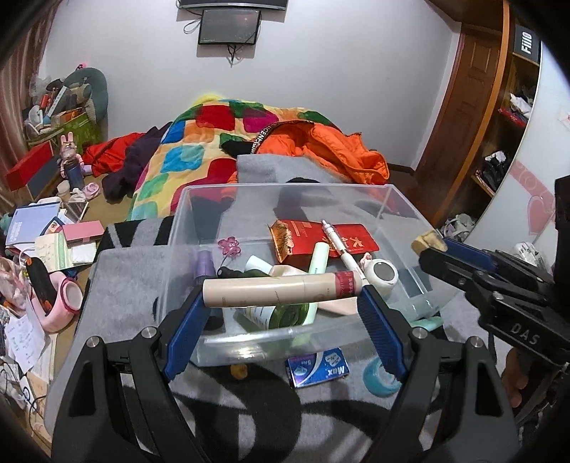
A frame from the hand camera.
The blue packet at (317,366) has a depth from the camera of 15.1cm.
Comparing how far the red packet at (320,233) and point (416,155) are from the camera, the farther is point (416,155).
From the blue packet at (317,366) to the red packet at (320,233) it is 14.7cm.
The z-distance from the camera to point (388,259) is 26.3cm.
